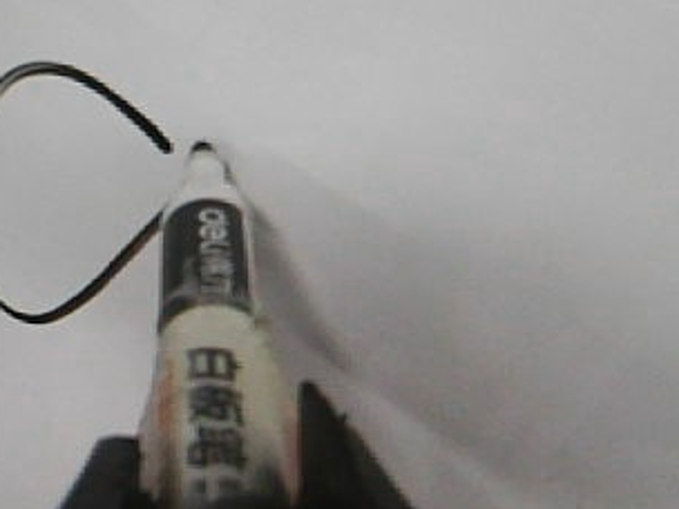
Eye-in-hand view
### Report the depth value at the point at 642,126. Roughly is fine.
Approximately 155 millimeters.

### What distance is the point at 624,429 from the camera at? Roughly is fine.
Depth: 169 millimeters.

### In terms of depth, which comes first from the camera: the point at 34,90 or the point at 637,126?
The point at 637,126 sits closer.

